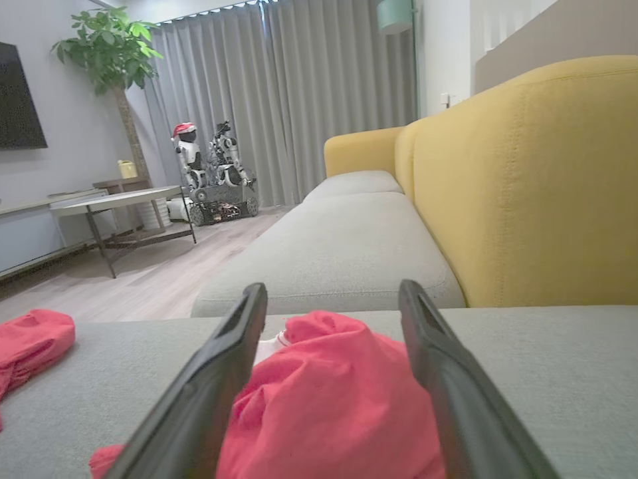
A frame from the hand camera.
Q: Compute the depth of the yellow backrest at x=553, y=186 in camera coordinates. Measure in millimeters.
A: 454
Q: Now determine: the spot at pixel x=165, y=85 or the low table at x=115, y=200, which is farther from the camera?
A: spot at pixel x=165, y=85
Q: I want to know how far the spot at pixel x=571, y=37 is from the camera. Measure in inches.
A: 31.5
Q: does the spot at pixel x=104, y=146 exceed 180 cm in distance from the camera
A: Yes
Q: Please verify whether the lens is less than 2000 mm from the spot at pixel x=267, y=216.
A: No
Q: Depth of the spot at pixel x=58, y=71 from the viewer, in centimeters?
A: 283.7
